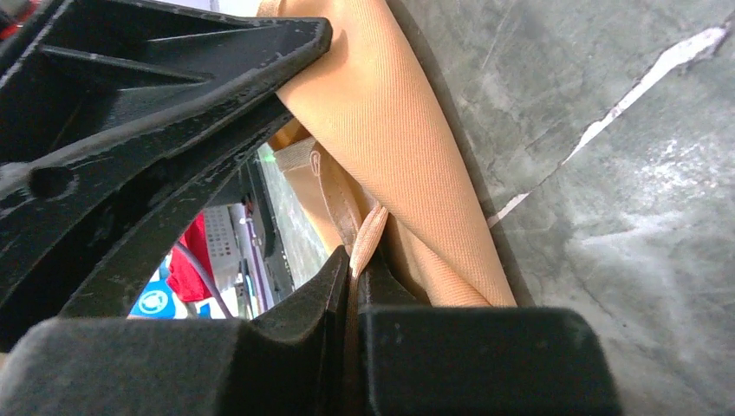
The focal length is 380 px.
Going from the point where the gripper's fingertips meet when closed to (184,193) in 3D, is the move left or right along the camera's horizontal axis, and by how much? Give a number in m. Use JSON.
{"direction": "left", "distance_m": 0.053}

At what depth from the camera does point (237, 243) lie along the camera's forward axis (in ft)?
2.464

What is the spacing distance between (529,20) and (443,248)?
5.4 centimetres

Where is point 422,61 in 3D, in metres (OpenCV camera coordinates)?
(0.014, -0.042, 0.109)

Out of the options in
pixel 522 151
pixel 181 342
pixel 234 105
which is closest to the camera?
pixel 181 342

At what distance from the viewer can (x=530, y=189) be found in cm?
8.1

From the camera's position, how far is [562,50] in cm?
6.9

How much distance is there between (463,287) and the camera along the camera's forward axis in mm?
97

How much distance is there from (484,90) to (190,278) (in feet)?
2.259

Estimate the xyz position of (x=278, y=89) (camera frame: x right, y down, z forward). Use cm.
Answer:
(-2.8, -3.4, 10.9)

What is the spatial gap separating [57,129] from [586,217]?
0.138 m

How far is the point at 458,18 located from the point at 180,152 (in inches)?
3.18

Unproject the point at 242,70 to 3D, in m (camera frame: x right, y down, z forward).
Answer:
(-0.036, -0.037, 0.103)

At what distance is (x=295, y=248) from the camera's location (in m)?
0.310

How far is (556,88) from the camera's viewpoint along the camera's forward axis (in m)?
0.071

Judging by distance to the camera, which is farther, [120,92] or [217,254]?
[217,254]

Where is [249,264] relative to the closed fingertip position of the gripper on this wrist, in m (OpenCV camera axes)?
(-0.208, 0.081, 0.492)

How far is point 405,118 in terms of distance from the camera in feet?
0.328

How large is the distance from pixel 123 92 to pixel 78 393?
0.352ft

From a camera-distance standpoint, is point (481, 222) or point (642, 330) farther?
point (481, 222)

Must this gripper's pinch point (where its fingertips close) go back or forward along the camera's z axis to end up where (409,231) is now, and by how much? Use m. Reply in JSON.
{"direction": "back", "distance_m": 0.042}

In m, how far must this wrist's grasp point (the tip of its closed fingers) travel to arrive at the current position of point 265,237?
0.259

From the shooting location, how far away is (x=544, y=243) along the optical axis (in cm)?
8.0

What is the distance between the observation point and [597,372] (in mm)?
31

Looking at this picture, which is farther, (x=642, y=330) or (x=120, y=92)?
(x=120, y=92)

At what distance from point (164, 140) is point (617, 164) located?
103 mm

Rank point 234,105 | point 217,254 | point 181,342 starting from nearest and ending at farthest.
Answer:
point 181,342 → point 234,105 → point 217,254
